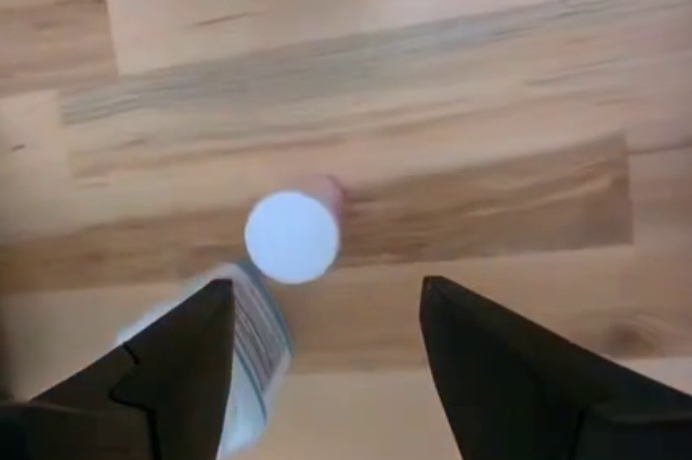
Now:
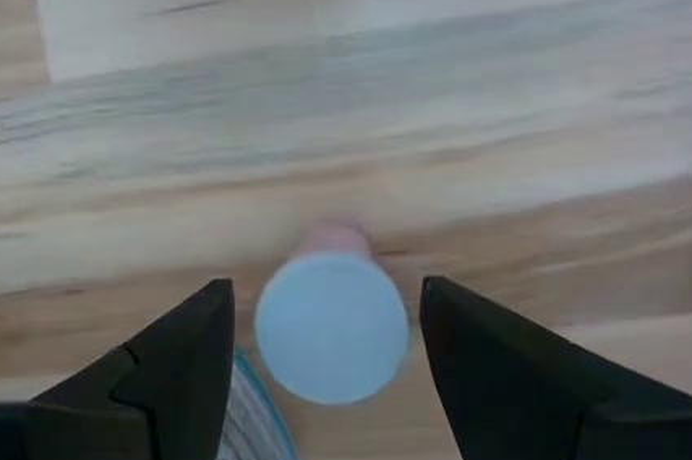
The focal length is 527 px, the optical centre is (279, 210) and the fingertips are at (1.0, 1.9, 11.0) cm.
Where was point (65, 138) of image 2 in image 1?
[130, 116]
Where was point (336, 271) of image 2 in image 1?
[293, 202]
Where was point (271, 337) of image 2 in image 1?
[255, 240]
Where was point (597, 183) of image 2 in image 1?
[514, 149]
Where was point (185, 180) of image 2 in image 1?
[216, 146]
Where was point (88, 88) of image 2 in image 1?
[147, 80]
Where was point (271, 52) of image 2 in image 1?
[284, 51]
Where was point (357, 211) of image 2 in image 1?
[336, 168]
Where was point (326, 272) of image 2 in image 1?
[287, 203]
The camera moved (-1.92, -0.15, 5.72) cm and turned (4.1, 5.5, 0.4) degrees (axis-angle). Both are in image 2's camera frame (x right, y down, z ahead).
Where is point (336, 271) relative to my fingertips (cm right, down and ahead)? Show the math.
Same point in image 1: (293, 202)
Lens distortion: small
Corrected for the turn = (293, 202) rotated by (-4.1, -5.5, -0.4) degrees = (242, 240)
Shift in x = 242 - 336 = -94 px
Pixels from centre = 242 - 279 = -37 px
Depth = (focal length * move right - pixels from centre * move ahead) / shift = (527 * (-1.92) - (-37) * 5.72) / (-94) = (-1011.84 - (-211.64)) / (-94) = -800.2 / (-94) = 8.5 cm
Right of the camera = (x - centre x) * depth / focal length = (336 - 279) * 8.5 / 527 = 0.9 cm
Down from the camera = (y - centre y) * depth / focal length = (271 - 210) * 8.5 / 527 = 1.0 cm
Offset = (right, down, depth) - fingertips = (0.9, 1.0, 8.5) - (1.0, 1.9, 11.0) = (-0.1, -0.9, -2.5) cm
Between the fingers? maybe
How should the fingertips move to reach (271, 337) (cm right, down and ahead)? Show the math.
Same point in image 1: (255, 240)
Lens distortion: small
Corrected for the turn = (255, 240) rotated by (-4.1, -5.5, -0.4) degrees = (204, 279)
Shift in x = 204 - 271 = -67 px
Pixels from centre = 204 - 279 = -75 px
Depth = (focal length * move right - pixels from centre * move ahead) / shift = (527 * (-1.92) - (-75) * 5.72) / (-67) = (-1011.84 - (-429)) / (-67) = -582.84 / (-67) = 8.7 cm
Right of the camera = (x - centre x) * depth / focal length = (271 - 279) * 8.7 / 527 = -0.1 cm
Down from the camera = (y - centre y) * depth / focal length = (337 - 210) * 8.7 / 527 = 2.1 cm
Offset = (right, down, depth) - fingertips = (-0.1, 2.1, 8.7) - (1.0, 1.9, 11.0) = (-1.1, 0.2, -2.3) cm
Between the fingers? yes
